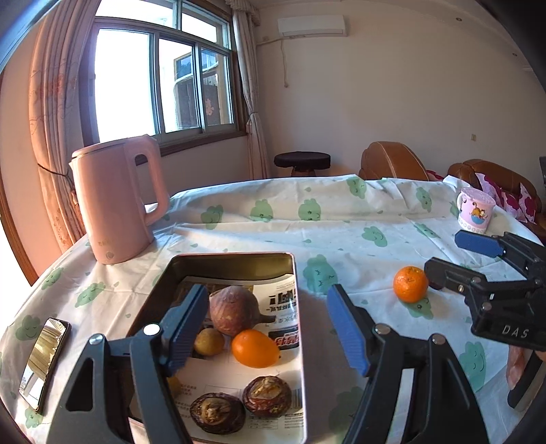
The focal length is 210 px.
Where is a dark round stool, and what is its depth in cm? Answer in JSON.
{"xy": [304, 162], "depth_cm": 191.8}
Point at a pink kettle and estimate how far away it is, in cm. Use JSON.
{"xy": [116, 219], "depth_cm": 29.1}
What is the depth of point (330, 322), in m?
0.193
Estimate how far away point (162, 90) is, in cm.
112.4
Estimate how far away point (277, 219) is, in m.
0.391
